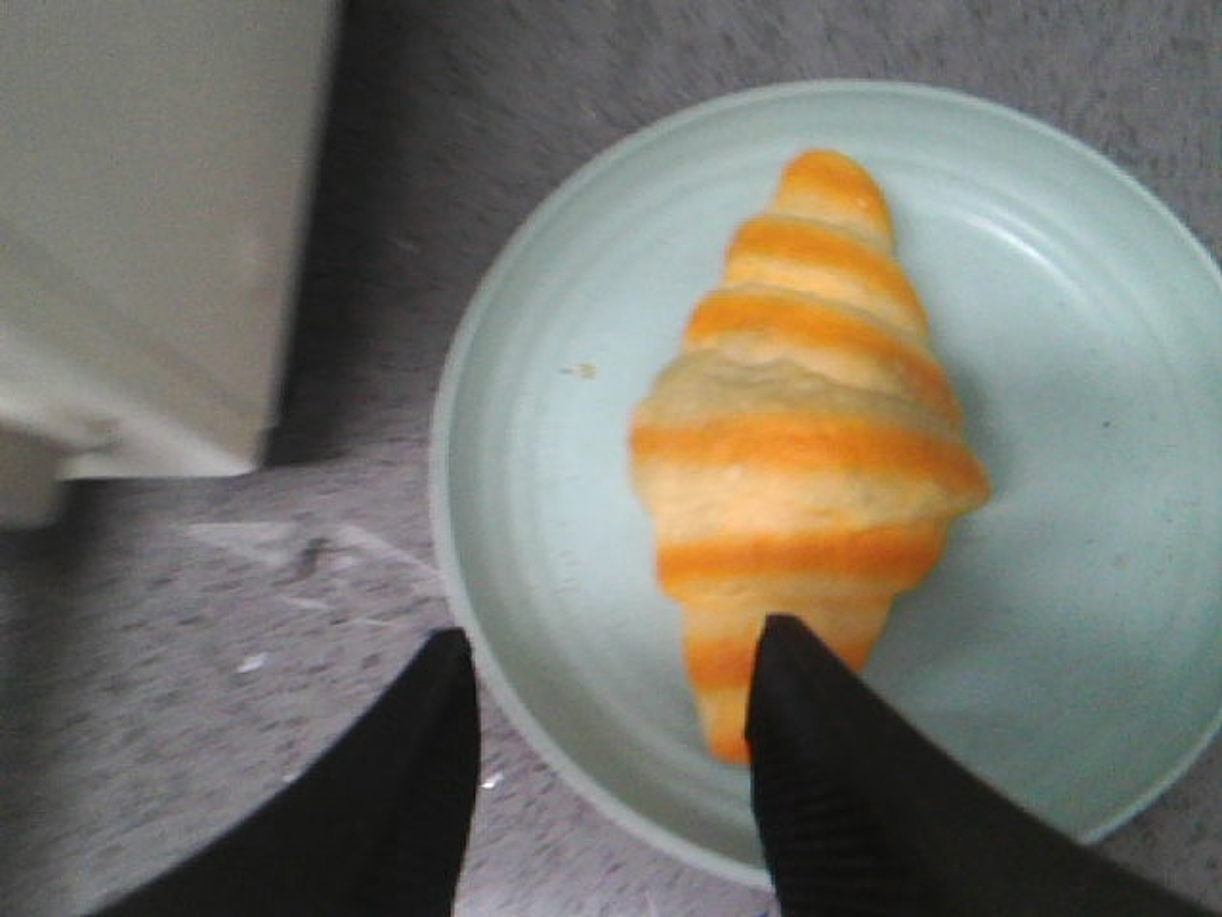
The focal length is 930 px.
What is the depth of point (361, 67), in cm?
31.0
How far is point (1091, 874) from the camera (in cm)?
6.4
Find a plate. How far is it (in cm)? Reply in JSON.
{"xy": [1054, 654], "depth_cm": 22.6}
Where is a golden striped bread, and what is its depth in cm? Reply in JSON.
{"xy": [804, 463], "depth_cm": 20.3}
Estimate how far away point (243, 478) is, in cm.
26.8
